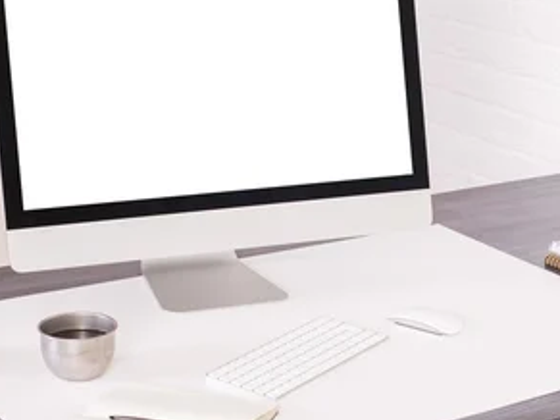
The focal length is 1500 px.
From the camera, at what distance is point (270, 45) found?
2.02 meters

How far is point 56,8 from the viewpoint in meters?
1.91

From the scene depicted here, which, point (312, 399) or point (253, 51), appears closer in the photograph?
point (312, 399)

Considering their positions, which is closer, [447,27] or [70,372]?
[70,372]

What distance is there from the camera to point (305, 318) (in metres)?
1.95

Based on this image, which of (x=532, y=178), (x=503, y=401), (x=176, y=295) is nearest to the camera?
(x=503, y=401)

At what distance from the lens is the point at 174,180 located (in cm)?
198

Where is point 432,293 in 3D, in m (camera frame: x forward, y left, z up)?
(2.05, -0.21, -0.11)

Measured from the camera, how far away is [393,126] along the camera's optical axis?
2.09 m

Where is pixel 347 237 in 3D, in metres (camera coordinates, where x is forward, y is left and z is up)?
(2.25, -0.10, -0.04)

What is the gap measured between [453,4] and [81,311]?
131 centimetres

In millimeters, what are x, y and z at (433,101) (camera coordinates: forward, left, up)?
(3061, -314, 222)

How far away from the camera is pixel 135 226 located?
1.96 m

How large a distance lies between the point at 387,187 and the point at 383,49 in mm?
192

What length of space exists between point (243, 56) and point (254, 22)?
0.05 metres

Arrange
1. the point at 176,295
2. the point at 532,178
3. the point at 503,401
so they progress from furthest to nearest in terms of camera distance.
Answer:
the point at 532,178, the point at 176,295, the point at 503,401

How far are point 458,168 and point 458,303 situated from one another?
105 centimetres

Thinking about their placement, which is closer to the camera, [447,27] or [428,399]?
[428,399]

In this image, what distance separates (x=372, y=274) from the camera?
2.14 meters

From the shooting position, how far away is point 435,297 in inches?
80.0

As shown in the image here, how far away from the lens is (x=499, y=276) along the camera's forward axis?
2109 millimetres

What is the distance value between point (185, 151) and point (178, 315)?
215 millimetres

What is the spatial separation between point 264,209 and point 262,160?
0.06 metres
